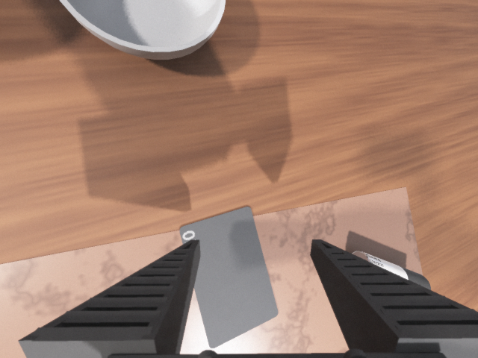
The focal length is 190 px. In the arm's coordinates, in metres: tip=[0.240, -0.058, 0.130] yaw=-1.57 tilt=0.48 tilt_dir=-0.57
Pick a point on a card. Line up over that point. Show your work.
Card: at (231, 276)
Where the gripper would land: (239, 236)
Gap right in the picture ≈ -0.007 m
Gap up in the picture ≈ -0.028 m
Picture right, in the arm's axes = (cos(yaw), sin(yaw)) = (cos(-1.57), sin(-1.57)) = (0.001, -1.000)
Picture up, in the arm's axes = (-sin(yaw), cos(yaw)) = (1.000, 0.001)
Move = gap right × picture right + gap up × picture up = -0.007 × (0.001, -1.000) + (-0.028) × (1.000, 0.001) = (-0.028, 0.007) m
New position = tip + move = (0.240, -0.058) + (-0.028, 0.007) = (0.212, -0.051) m
Length of the move = √((-0.028)² + 0.007²) = 0.029 m
Lined up already (within 0.02 m)? 0.029 ≥ 0.02, so no
